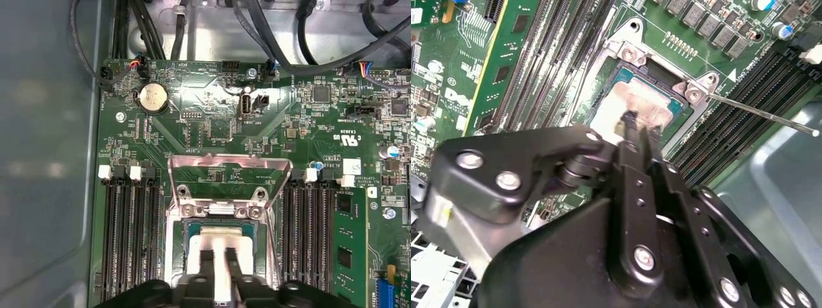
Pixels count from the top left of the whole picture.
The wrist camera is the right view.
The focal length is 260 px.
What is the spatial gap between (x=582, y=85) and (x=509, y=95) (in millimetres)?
47

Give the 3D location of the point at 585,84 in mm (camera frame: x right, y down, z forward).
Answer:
(-19, -42, 158)

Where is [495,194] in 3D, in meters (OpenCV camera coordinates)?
(-0.030, 0.010, 0.063)

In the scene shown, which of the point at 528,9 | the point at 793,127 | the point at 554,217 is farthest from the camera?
the point at 554,217

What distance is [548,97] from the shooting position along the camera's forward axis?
0.534 feet

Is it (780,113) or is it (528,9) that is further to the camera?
(780,113)

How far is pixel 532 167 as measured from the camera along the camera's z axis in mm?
79

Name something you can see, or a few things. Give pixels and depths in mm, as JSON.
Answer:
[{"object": "thin locking lever", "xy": [761, 113], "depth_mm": 114}]

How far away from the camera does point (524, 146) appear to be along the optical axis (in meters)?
0.08

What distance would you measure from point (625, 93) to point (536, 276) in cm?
12.0

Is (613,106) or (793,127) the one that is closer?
(793,127)

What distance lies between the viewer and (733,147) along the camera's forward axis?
180 millimetres

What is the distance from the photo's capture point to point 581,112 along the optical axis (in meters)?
0.17

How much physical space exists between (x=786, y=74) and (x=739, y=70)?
0.091ft

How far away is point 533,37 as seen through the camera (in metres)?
0.14

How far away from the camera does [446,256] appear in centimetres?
23.7

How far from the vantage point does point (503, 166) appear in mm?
72

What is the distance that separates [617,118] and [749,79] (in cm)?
8.2
